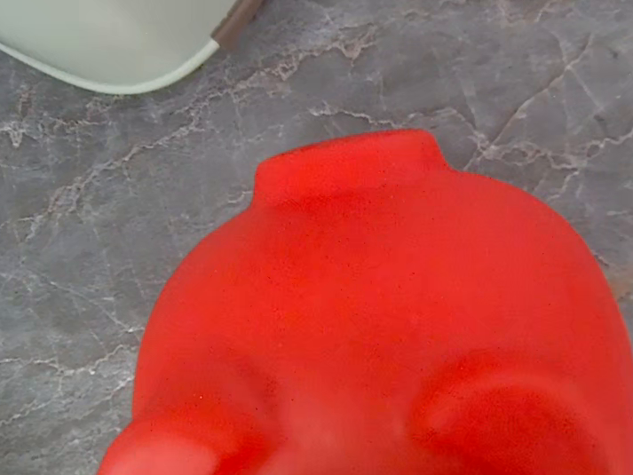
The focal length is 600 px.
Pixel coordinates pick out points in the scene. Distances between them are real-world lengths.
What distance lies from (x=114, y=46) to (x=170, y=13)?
0.060 feet

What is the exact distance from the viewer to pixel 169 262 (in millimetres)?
208

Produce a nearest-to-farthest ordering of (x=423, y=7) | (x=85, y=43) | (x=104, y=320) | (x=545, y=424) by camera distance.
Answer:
1. (x=545, y=424)
2. (x=85, y=43)
3. (x=423, y=7)
4. (x=104, y=320)

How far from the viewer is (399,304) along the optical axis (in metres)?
0.09

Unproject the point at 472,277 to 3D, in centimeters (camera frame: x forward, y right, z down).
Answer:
(9.0, 2.4, 0.6)

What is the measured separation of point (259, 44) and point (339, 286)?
0.13 m

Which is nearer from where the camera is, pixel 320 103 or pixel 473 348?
pixel 473 348

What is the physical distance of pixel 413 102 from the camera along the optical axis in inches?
7.48

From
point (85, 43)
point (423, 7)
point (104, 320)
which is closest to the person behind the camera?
point (85, 43)

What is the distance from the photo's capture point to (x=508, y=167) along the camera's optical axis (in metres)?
0.18

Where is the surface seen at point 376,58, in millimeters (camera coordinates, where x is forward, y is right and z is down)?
(194, 21, -55)

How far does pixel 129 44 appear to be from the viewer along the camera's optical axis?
0.569 feet

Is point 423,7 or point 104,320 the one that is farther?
point 104,320

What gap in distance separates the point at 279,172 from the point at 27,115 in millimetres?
149

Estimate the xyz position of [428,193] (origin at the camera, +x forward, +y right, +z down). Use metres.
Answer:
(0.103, 0.020, -0.007)

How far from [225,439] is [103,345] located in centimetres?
14.0

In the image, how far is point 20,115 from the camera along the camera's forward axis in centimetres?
22.7

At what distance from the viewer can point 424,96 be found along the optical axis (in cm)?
18.9

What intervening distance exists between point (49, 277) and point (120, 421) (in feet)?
0.18

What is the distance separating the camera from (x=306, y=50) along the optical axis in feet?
0.66

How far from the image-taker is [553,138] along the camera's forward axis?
17.8 centimetres

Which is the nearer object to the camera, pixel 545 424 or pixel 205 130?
pixel 545 424

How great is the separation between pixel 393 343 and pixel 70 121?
0.574ft
